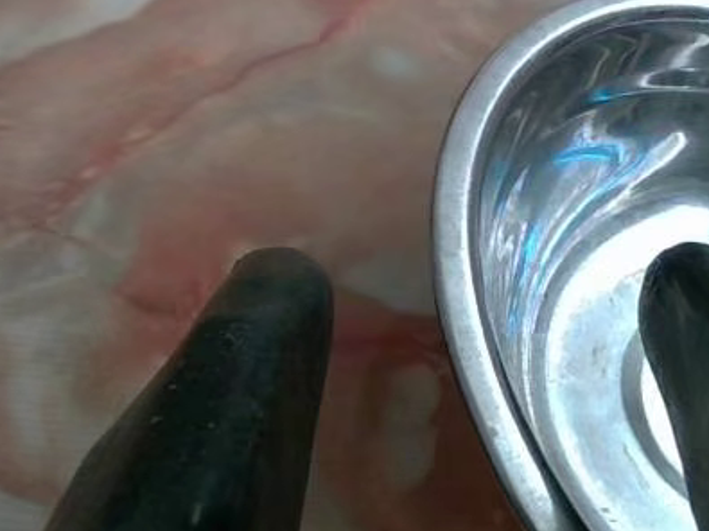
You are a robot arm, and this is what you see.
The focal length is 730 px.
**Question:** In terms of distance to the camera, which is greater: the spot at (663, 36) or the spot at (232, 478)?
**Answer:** spot at (663, 36)

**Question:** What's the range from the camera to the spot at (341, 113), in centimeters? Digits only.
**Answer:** 17

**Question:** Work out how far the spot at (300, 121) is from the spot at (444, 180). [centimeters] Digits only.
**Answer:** 8

